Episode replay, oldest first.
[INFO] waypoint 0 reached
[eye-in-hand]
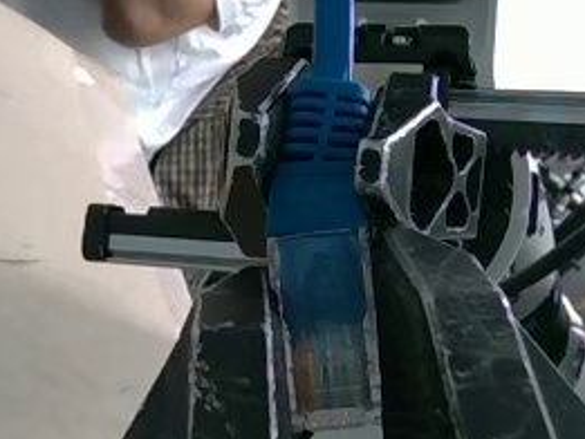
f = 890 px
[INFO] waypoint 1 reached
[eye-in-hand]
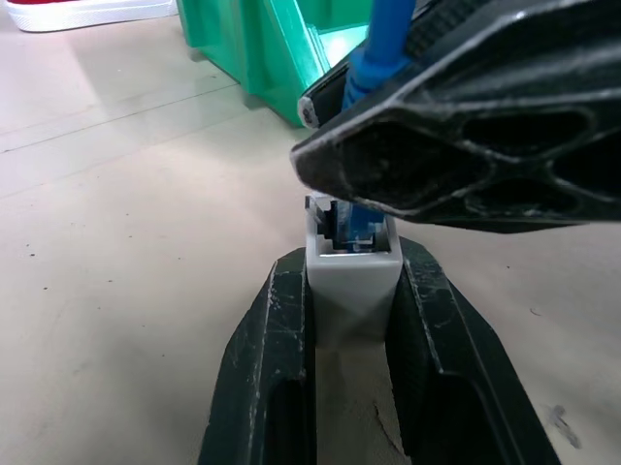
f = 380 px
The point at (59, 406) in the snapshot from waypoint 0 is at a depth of 30.5 cm.
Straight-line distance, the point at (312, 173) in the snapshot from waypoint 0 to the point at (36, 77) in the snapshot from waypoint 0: 48.9 cm.
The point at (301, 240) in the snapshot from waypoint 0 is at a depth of 9.7 cm.
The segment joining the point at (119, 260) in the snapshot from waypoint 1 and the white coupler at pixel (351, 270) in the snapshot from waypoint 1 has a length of 8.7 cm.
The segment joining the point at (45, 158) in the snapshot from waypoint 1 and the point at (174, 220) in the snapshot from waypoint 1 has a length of 9.1 cm.
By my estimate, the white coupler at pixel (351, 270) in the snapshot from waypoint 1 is 7.1 cm from the camera.
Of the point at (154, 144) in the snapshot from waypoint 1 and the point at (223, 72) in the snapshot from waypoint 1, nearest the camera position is the point at (154, 144) in the snapshot from waypoint 1.
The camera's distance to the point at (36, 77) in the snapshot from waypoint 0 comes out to 55.4 cm.
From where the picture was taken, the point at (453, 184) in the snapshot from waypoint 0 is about 14.9 cm away.
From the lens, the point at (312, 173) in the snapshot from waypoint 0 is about 10.2 cm away.
